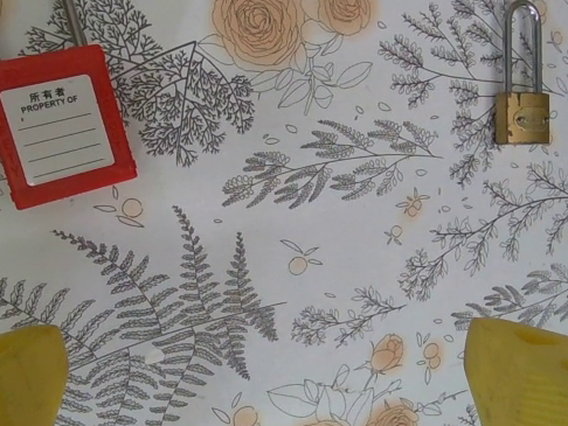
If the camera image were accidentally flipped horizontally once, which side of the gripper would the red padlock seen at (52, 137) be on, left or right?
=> right
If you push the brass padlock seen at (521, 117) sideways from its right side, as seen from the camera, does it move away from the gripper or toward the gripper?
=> toward the gripper
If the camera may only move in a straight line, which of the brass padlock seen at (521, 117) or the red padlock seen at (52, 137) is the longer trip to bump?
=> the brass padlock
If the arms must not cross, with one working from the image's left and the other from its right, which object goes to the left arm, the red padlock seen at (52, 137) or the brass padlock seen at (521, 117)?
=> the red padlock
